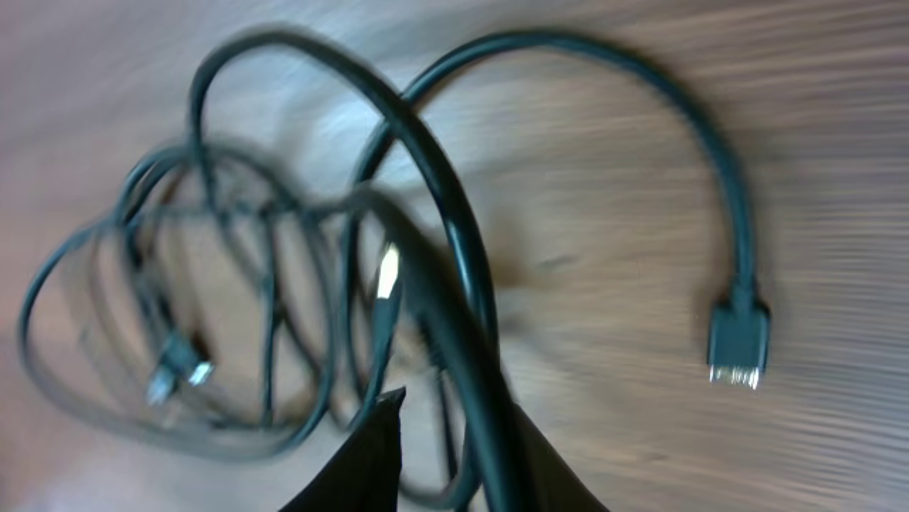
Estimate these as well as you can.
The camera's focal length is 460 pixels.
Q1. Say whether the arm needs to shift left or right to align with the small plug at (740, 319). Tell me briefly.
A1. I'd say right.

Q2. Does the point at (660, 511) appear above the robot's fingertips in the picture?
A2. No.

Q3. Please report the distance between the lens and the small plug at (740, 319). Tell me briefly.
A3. That's 5.3in.

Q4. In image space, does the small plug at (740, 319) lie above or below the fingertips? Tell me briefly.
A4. In the camera image, the small plug at (740, 319) is above the fingertips.

